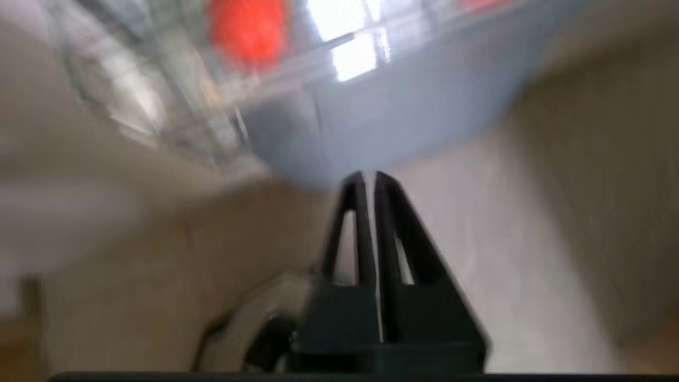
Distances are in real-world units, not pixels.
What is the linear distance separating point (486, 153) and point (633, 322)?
2.040 ft

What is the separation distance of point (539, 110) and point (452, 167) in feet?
1.092

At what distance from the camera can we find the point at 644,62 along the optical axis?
1.079m

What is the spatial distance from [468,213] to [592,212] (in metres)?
0.363

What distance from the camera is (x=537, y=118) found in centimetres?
110.3

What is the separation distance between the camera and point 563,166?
106.6 cm

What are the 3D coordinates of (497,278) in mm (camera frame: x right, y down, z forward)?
(481, 262, 1040)

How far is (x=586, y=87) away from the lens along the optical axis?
43.08 inches

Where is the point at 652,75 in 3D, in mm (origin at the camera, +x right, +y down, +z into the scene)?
(982, -366, 1069)

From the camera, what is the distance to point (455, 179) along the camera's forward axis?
1.116 meters

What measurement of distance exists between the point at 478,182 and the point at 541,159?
208 millimetres

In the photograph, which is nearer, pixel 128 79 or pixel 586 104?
pixel 128 79

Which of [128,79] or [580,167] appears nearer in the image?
[128,79]

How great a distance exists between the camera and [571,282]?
100.3cm

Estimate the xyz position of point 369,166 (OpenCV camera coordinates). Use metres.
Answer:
(0.085, -0.072, 0.979)

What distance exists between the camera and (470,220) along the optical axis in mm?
1087

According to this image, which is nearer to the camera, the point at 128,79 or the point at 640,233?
the point at 128,79

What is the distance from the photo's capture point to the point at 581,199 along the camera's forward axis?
1.041 meters

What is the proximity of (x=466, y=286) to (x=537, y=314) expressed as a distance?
208mm

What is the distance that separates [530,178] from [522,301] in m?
0.378

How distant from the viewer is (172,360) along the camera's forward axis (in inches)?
44.76
